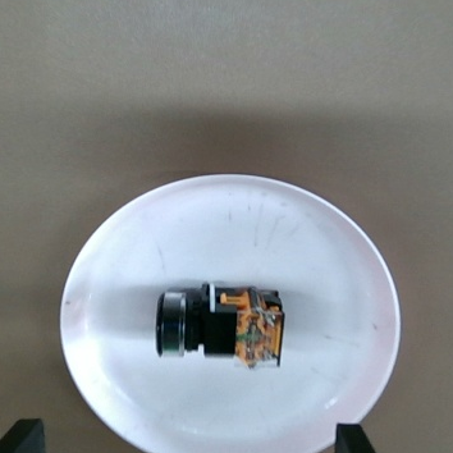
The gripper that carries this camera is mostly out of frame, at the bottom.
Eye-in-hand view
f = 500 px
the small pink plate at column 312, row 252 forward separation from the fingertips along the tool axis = 4.5 inches
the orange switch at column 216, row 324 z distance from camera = 10.1 inches
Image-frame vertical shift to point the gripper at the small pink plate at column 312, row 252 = Up
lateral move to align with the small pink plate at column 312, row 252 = Right by 2.3 inches
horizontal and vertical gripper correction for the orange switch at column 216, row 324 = Right by 0.3 inches / up by 0.5 inches
